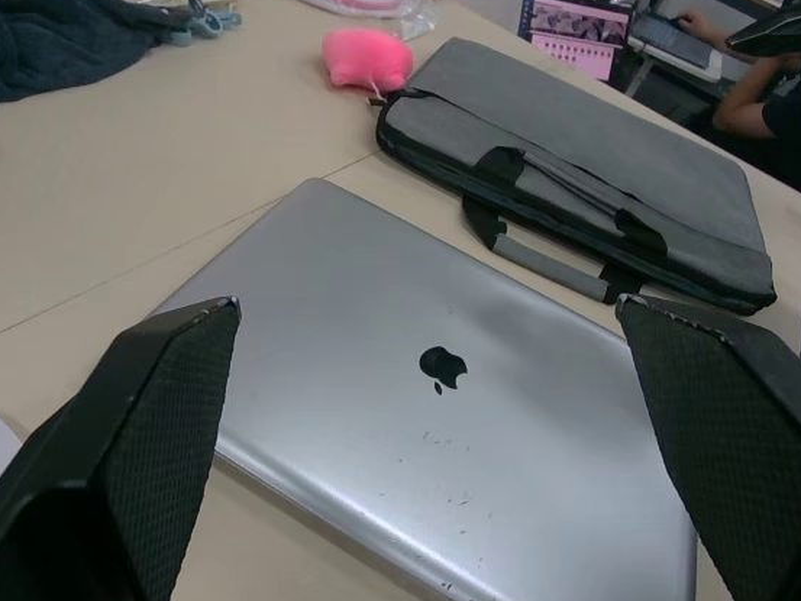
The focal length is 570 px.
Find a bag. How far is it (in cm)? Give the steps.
Pixel: (541, 155)
Edges: (388, 101), (771, 279)
Size in pixels = √((771 − 388)² + (279 − 101)²) = 422 px
Physical size ≈ 35.4 cm
Distance = focal length × physical size ÷ size in pixels = 570 × 35.4 ÷ 422 = 47.8 cm
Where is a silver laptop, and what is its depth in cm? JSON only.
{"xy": [456, 420], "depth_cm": 32.3}
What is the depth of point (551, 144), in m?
0.517
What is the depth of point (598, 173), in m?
0.505
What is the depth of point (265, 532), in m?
0.260
